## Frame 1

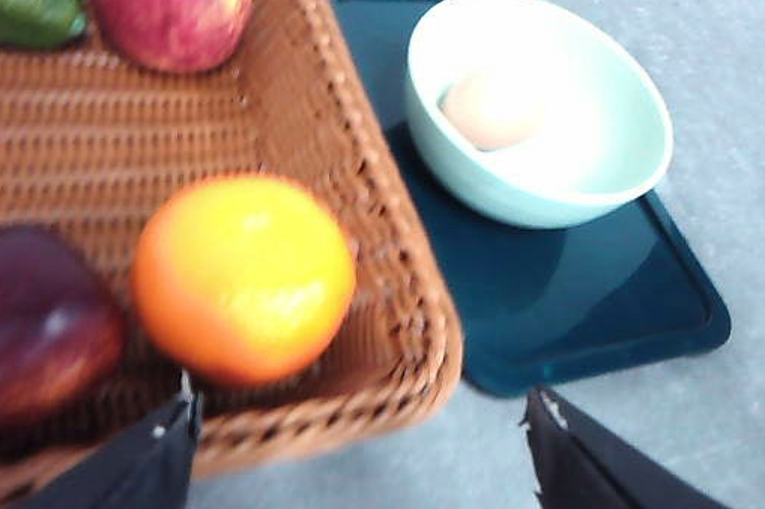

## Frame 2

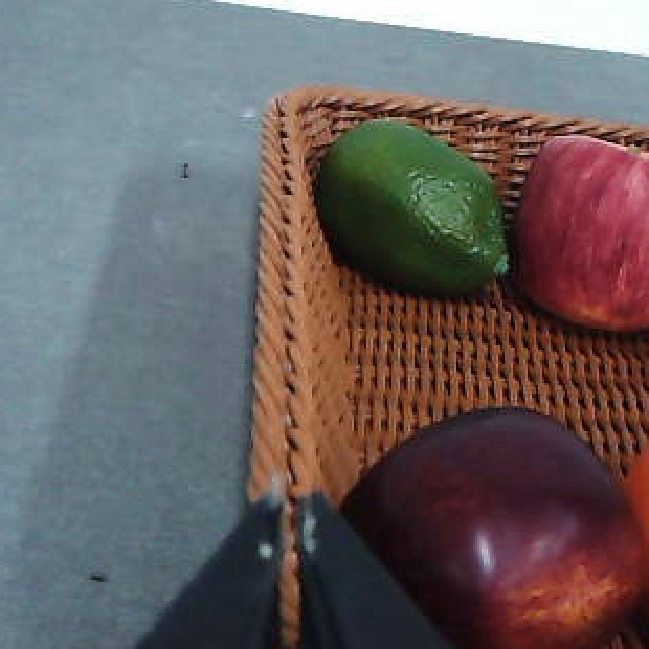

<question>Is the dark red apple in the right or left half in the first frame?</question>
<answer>left</answer>
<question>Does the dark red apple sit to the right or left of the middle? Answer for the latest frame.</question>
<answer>right</answer>
